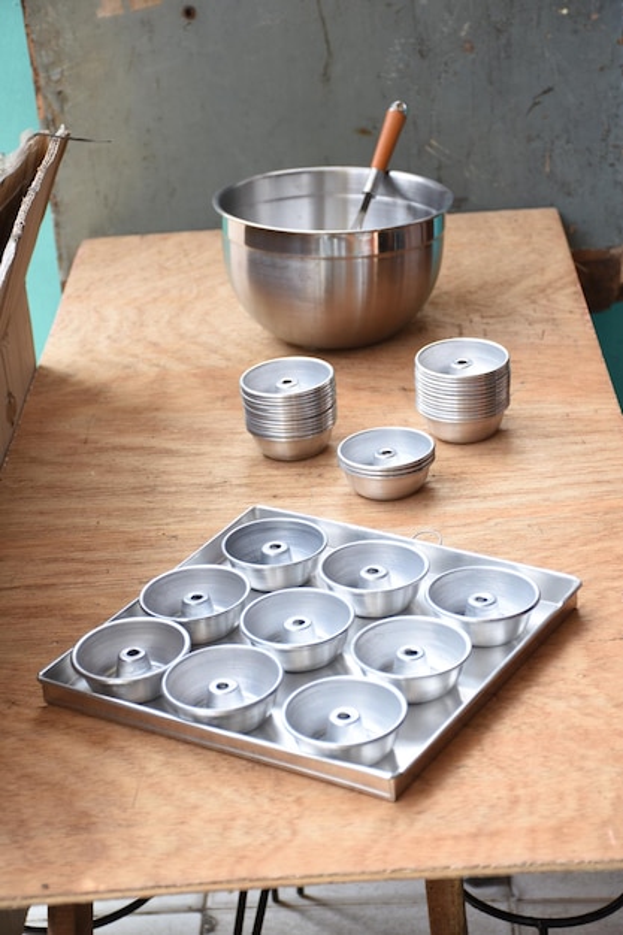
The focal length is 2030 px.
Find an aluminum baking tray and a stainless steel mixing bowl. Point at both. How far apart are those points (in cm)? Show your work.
Aluminum baking tray: pixel (272, 731), depth ≈ 151.0 cm
Stainless steel mixing bowl: pixel (330, 256), depth ≈ 197.9 cm
Difference across the image ≈ 40.6 cm
Depth difference = 197.9 - 151.0 = 46.9 cm
Total distance = √(difference across the image² + depth difference²) = √(40.6² + 46.9²) = 62.0 cm
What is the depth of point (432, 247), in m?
2.031
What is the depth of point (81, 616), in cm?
165.7
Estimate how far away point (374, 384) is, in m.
2.006
